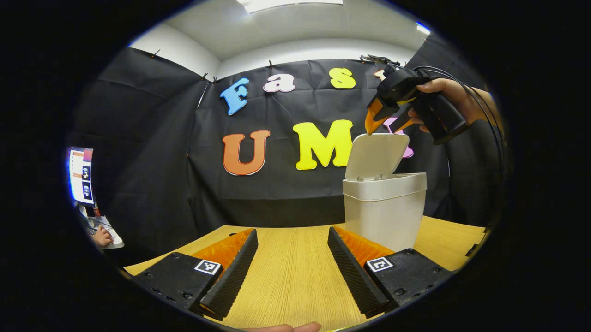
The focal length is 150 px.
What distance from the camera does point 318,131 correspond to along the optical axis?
0.738 m

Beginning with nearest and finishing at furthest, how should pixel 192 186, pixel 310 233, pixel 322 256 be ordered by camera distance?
pixel 322 256 < pixel 310 233 < pixel 192 186

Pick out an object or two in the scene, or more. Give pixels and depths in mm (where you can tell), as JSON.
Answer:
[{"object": "pale wooden desk", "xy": [291, 276], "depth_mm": 279}, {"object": "lit screen", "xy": [81, 175]}, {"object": "white garbage bin", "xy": [384, 210], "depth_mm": 244}]

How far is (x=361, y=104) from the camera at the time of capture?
0.752m

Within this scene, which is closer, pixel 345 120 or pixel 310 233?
pixel 310 233

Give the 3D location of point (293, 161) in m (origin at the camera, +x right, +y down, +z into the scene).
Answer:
(0.004, -0.041, 0.721)

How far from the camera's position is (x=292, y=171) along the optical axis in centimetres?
71.2

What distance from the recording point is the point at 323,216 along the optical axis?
2.157 feet

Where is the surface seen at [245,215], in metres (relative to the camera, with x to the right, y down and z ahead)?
(-0.242, 0.270, 0.690)

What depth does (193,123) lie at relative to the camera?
2.500 ft

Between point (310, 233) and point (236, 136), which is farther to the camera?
point (236, 136)

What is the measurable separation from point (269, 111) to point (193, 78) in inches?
29.74

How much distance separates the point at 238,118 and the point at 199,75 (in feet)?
2.180

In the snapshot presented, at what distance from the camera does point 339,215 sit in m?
0.652

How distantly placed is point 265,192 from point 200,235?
0.530 m

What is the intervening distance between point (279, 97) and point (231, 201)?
0.724 metres

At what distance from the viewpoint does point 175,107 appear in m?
0.621

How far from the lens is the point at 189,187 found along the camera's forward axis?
2.269 feet
